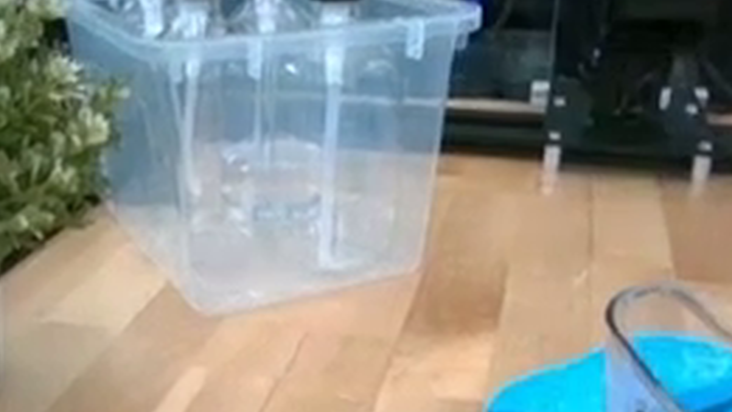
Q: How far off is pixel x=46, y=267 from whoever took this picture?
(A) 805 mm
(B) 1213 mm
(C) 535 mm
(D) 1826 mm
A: C
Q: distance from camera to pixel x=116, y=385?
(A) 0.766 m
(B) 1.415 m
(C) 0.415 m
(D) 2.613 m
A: C
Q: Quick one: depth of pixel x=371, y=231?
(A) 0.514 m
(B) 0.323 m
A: A
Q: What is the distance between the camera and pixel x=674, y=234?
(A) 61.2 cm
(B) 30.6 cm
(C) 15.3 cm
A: A
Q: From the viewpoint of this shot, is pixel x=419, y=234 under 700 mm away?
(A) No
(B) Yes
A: B
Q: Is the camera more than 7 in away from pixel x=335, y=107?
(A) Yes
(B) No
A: A
